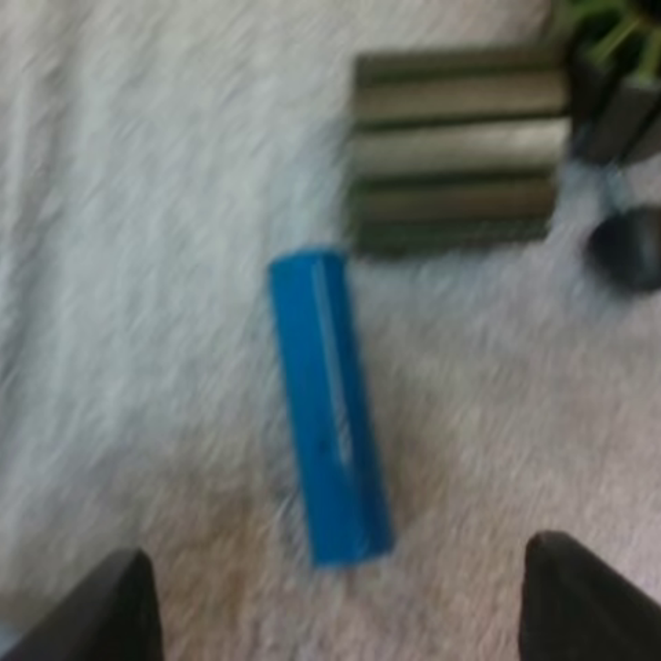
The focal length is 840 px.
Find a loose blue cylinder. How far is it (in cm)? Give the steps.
Position in the image: (328, 405)
Endpoints: (304, 251), (354, 564)
Span in pixels = √((354 − 304)² + (564 − 251)²) = 317 px
Real span ≈ 6.6 cm
Depth = focal length × real span ÷ span in pixels = 840 × 6.6 ÷ 317 = 17.5 cm
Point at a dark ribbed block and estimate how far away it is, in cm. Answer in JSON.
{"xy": [459, 153], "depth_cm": 16.0}
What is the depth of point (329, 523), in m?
0.17
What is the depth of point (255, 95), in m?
0.20
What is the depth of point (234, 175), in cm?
20.0
